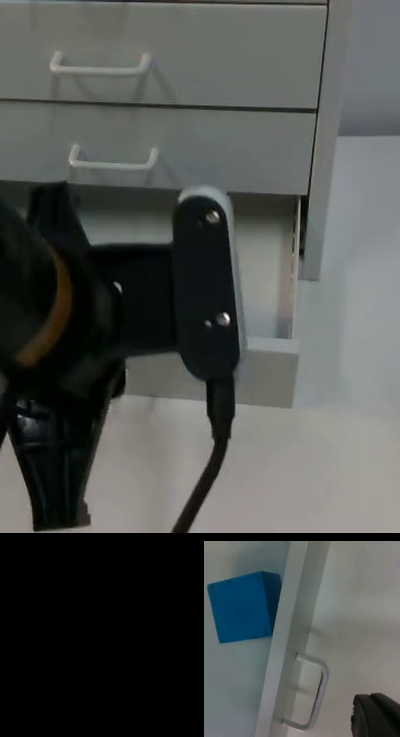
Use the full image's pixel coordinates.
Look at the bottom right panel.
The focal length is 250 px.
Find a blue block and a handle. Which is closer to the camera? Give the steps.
Blue block: at (243, 606), depth: about 19.7 cm
Handle: at (318, 695), depth: about 24.3 cm
Depths: 19.7 < 24.3
Closer to the camera: blue block
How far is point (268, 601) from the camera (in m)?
0.191
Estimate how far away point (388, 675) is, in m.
0.210
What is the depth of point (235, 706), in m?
0.286
